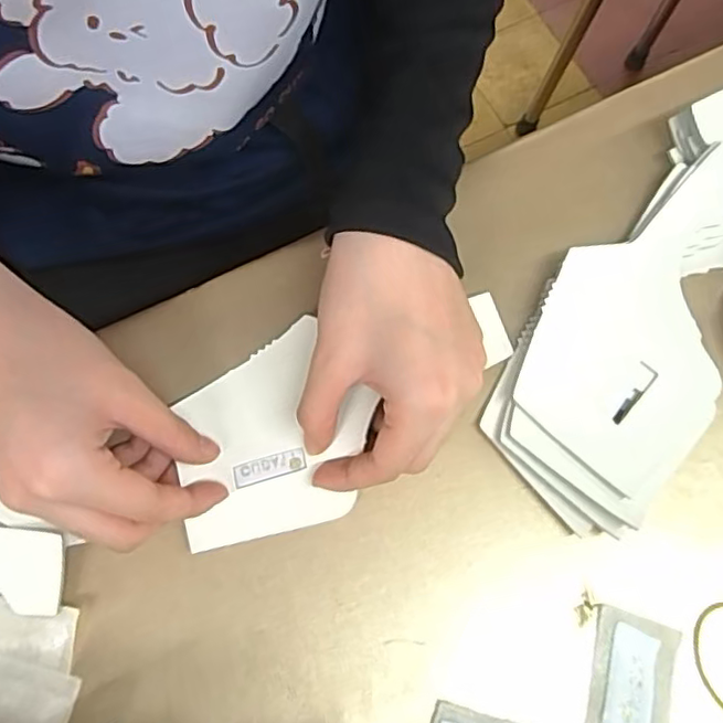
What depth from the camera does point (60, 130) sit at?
307 millimetres

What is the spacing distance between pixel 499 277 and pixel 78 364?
0.212m

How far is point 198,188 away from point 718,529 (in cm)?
32.5

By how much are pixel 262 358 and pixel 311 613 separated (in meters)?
0.122

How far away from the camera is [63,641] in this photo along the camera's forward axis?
29.1 cm

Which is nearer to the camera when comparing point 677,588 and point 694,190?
point 677,588

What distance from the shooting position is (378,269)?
0.265 m

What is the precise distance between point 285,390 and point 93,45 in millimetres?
175

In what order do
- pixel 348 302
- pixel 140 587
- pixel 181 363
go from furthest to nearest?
pixel 181 363, pixel 140 587, pixel 348 302

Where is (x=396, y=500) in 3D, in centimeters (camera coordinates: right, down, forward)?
(1.6, 6.5, 31.5)

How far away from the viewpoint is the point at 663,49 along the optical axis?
1177 mm

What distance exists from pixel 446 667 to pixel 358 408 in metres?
0.119

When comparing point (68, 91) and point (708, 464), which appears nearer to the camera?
point (68, 91)

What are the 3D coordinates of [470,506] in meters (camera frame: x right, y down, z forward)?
(0.051, 0.068, 0.318)

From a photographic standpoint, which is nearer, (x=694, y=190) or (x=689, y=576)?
(x=689, y=576)

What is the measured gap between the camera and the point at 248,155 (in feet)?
1.234

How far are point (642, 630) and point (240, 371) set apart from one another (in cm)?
21.8

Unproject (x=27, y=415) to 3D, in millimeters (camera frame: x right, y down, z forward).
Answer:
(-127, 20, 249)

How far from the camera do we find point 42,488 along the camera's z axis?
0.245m

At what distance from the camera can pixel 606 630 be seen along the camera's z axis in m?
0.300

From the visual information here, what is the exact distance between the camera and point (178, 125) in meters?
0.313

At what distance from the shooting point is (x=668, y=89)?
14.94 inches

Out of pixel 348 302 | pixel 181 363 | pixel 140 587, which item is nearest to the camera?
pixel 348 302
